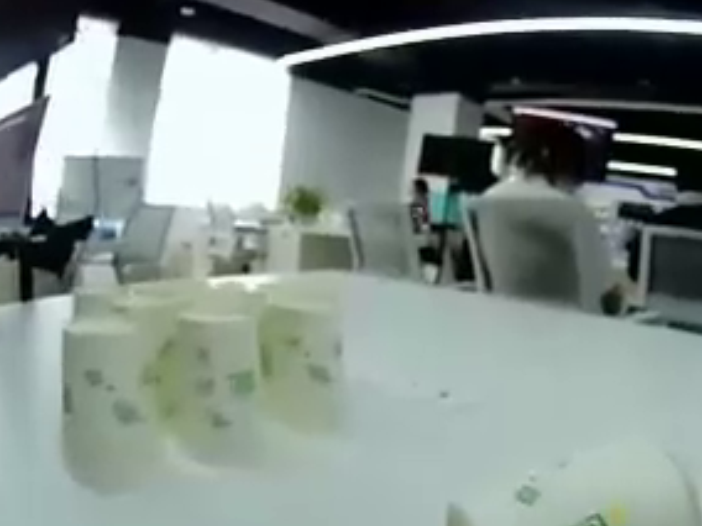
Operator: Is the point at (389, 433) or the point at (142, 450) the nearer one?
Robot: The point at (142, 450).
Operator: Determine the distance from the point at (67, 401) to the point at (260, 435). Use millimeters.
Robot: 134 millimeters.
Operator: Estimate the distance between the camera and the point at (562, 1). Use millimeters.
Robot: 3606 millimeters.
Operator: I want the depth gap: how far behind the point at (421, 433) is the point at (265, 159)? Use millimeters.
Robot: 5454 millimeters.
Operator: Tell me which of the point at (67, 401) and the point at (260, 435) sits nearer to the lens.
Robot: The point at (67, 401).
